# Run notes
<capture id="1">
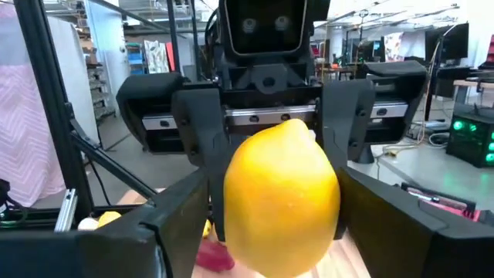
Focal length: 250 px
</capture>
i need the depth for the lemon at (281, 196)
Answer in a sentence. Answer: The camera is 9.7 cm from the lemon at (281, 196).
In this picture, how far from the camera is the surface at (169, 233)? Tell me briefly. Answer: 6.7 cm.
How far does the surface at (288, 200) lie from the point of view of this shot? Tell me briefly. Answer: Estimated at 9.6 cm.
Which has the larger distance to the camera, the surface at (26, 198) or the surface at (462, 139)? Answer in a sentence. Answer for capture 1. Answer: The more distant is the surface at (462, 139).
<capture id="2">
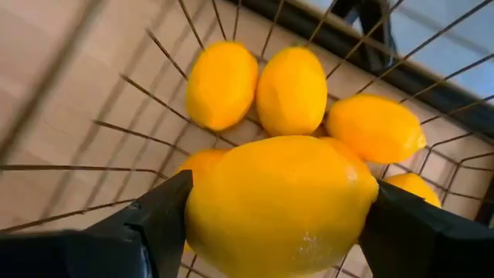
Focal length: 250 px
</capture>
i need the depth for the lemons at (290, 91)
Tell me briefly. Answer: 17.0 cm.
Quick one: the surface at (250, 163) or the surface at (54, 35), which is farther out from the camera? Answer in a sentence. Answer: The farther one is the surface at (54, 35).
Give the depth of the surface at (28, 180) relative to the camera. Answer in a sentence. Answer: It's roughly 20.9 cm from the lens.
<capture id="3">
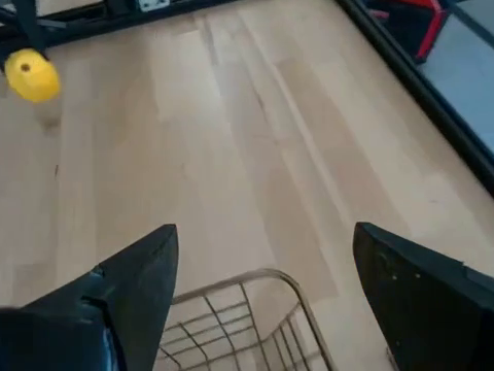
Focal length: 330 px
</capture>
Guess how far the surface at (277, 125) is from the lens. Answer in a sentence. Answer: It's 44.5 cm away.
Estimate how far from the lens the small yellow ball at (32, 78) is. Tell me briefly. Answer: Around 32.0 cm.
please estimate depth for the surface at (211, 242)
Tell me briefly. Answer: Maybe 36.4 cm.
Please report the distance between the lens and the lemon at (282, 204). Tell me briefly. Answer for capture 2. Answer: 7.4 cm, roughly.
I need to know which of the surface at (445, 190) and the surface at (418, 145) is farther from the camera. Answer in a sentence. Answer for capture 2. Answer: The surface at (445, 190) sits farther back.
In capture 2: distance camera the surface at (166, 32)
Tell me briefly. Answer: About 22.2 cm.
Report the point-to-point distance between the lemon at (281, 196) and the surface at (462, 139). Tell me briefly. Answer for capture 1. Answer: About 372.2 cm.
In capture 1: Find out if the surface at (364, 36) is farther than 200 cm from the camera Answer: Yes.
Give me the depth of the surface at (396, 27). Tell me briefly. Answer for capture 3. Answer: Looks like 152.7 cm.
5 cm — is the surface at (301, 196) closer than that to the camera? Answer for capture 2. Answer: No.
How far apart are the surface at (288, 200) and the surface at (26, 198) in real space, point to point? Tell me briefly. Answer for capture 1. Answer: About 277.2 cm, straight-line.
